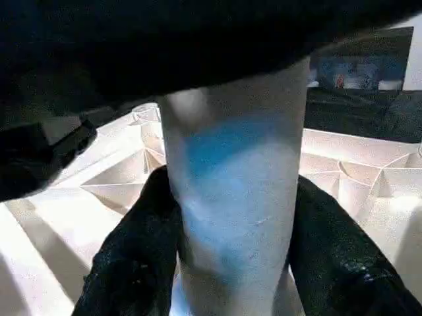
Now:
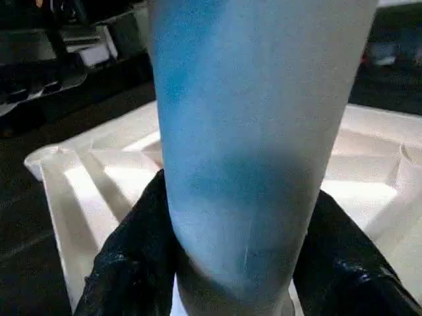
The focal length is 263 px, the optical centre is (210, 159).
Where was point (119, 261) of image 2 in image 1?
on the gripper
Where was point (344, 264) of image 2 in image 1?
on the gripper
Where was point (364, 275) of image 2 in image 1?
on the gripper
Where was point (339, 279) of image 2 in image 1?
on the gripper
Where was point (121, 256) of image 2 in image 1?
on the gripper
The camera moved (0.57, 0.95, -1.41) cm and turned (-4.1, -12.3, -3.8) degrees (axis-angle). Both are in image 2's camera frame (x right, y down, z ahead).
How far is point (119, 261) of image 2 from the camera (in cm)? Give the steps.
Match in image 1: it moves with the camera, so can't triangulate
Depth ≈ 6.2 cm
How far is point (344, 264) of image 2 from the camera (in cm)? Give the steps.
Match in image 1: it moves with the camera, so can't triangulate
Depth ≈ 6.5 cm
